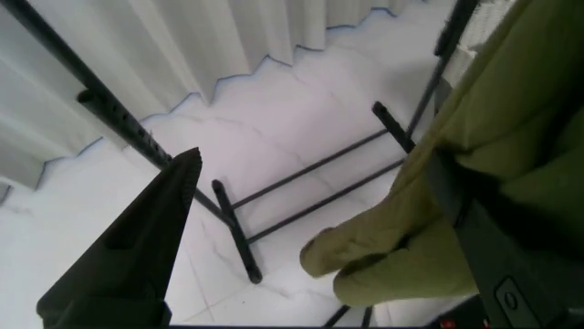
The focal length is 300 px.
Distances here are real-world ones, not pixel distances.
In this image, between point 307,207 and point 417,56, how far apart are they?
0.850 metres

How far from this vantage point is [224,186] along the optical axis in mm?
1120

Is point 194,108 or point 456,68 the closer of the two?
point 456,68

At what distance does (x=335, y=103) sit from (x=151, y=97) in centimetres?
74.7

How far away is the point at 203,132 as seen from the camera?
1233 mm

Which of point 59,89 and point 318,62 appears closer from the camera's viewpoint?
point 59,89

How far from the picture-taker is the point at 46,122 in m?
1.047

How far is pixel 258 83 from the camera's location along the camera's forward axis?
1320 millimetres

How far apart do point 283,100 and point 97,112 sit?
2.998 feet

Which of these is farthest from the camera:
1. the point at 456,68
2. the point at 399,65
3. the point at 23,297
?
the point at 399,65

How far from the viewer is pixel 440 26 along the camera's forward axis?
4.494 ft

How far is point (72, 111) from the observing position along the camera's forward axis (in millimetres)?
1009

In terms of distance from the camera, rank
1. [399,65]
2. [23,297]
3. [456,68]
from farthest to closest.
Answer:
1. [399,65]
2. [23,297]
3. [456,68]

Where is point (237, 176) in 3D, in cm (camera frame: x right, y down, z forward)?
(-19.9, 4.1, 113.3)

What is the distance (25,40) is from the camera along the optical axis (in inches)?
32.39

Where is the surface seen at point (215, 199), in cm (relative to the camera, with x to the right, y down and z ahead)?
(-27.3, 12.4, 109.1)

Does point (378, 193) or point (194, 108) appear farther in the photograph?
point (194, 108)

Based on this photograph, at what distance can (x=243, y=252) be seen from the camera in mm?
969

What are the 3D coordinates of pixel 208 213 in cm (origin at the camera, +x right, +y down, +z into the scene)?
(-29.6, 17.2, 107.6)

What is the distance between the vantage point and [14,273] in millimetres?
1033

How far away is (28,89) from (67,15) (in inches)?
11.09

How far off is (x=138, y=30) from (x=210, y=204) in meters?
0.648

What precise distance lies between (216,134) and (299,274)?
0.642m
